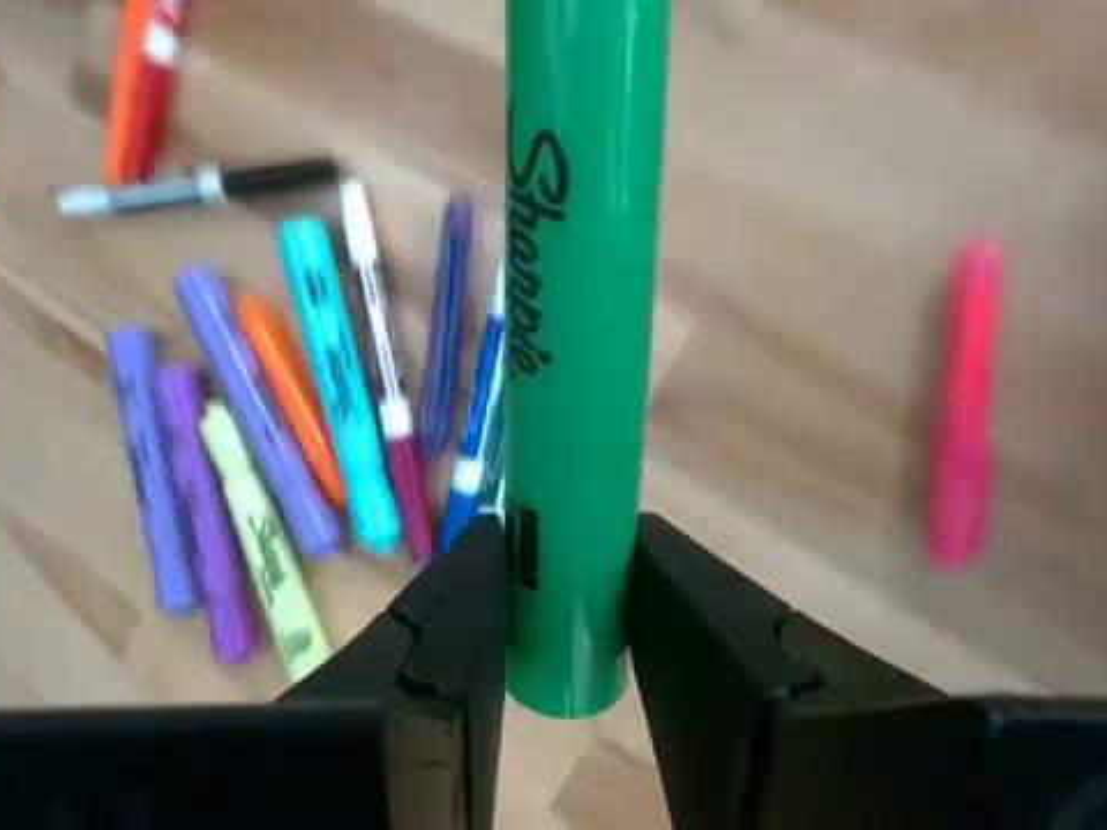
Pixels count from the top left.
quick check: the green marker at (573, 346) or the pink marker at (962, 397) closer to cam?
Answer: the green marker
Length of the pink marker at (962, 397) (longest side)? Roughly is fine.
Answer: roughly 9 centimeters
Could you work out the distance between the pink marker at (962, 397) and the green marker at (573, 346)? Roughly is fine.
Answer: roughly 17 centimeters
